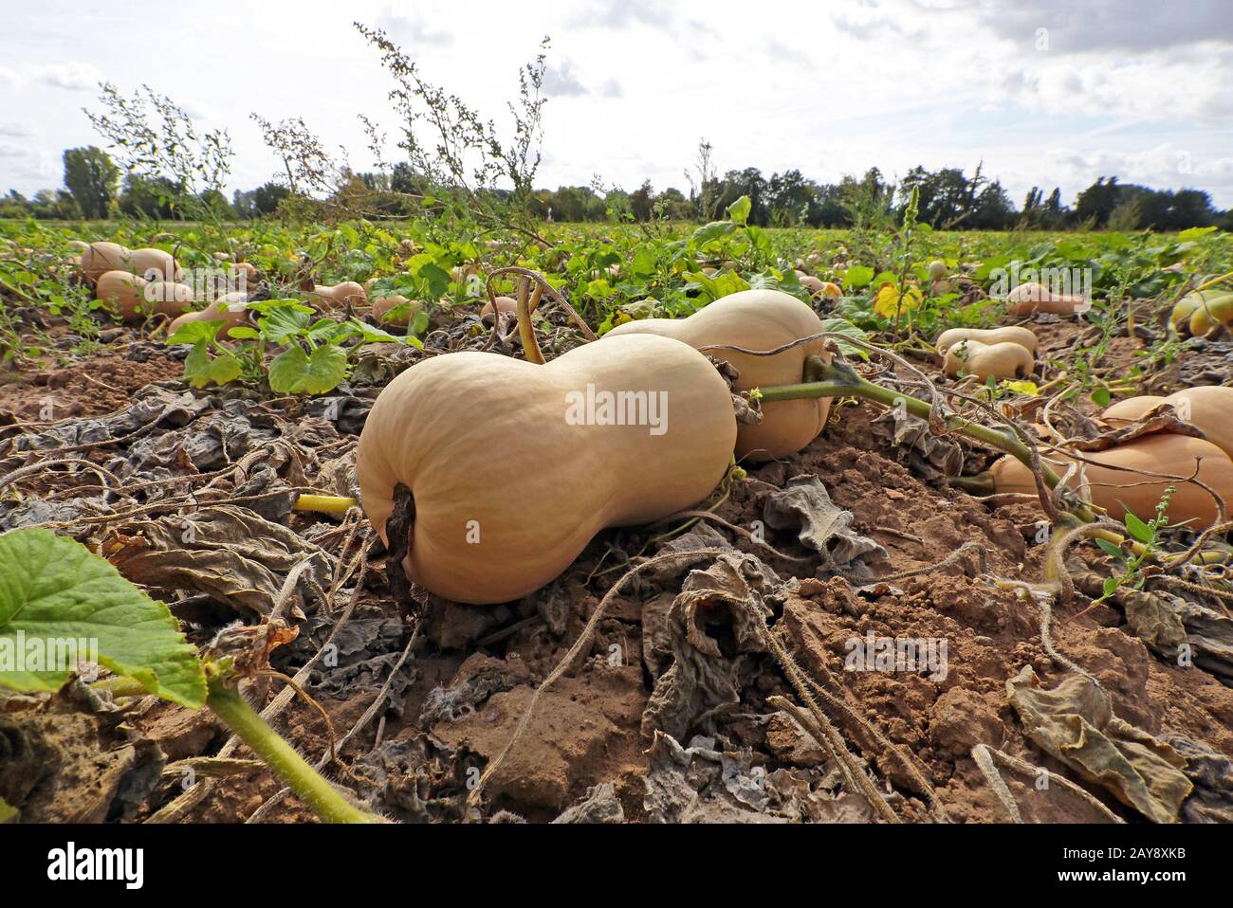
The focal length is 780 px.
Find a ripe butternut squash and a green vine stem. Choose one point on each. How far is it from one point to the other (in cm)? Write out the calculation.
Ripe butternut squash: at (543, 451), depth ≈ 40.6 cm
Green vine stem: at (915, 406), depth ≈ 58.0 cm
Offset across the image ≈ 26.3 cm
Depth offset = 58.0 - 40.6 = 17.4 cm
Distance = sqrt(offset across the image^2 + depth offset^2) = sqrt(26.3^2 + 17.4^2) = 31.5 cm
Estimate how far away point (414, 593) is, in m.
0.43
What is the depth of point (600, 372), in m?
0.47
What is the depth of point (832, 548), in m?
0.47
